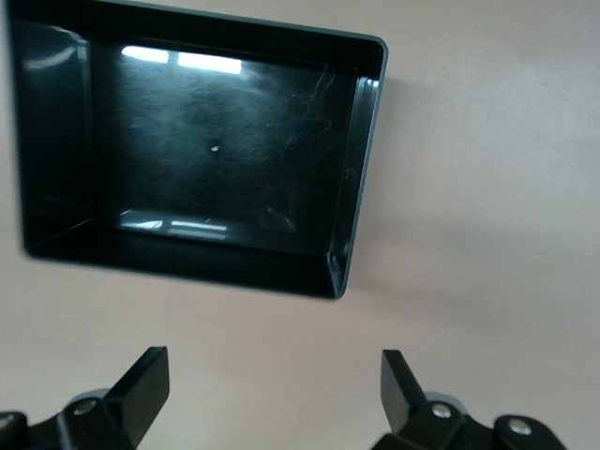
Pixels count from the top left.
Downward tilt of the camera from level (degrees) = 76 deg
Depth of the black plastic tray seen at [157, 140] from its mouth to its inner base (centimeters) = 8.8 cm
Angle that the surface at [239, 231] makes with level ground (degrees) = 1 deg
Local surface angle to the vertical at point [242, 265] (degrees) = 4 deg
